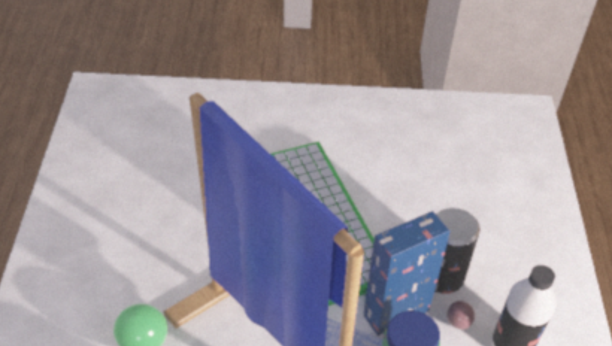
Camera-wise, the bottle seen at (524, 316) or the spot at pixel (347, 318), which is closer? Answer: The spot at pixel (347, 318), it seems.
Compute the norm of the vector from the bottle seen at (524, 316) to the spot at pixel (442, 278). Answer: Best guess: 15.4 cm.
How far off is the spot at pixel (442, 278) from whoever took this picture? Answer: Estimated at 107.2 cm.
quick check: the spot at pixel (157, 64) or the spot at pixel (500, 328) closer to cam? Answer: The spot at pixel (500, 328), I think.
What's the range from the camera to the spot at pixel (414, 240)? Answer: 93.8 cm from the camera.
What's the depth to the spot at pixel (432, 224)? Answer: It's 95.7 cm away.
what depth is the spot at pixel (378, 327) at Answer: Approximately 103.8 cm.
